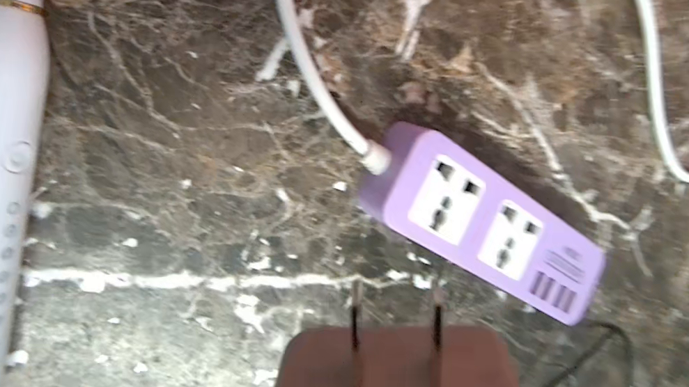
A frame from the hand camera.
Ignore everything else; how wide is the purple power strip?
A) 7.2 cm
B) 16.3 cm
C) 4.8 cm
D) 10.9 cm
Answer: C
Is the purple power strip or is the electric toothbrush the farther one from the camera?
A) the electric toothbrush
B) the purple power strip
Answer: B
